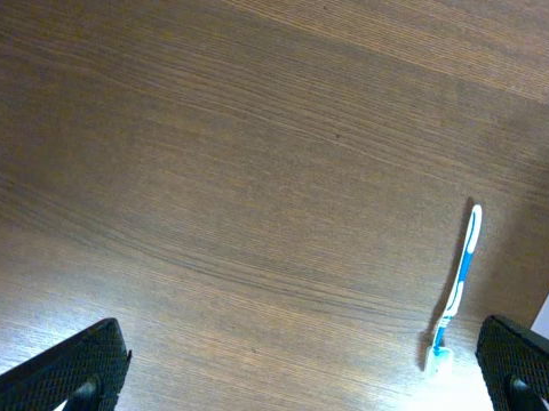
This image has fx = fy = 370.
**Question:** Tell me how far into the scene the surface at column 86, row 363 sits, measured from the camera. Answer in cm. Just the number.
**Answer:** 8.2

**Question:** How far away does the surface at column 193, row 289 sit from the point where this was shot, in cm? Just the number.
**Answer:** 39.5

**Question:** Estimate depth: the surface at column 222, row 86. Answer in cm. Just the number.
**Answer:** 38.1

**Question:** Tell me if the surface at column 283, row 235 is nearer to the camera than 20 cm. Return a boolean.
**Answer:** false

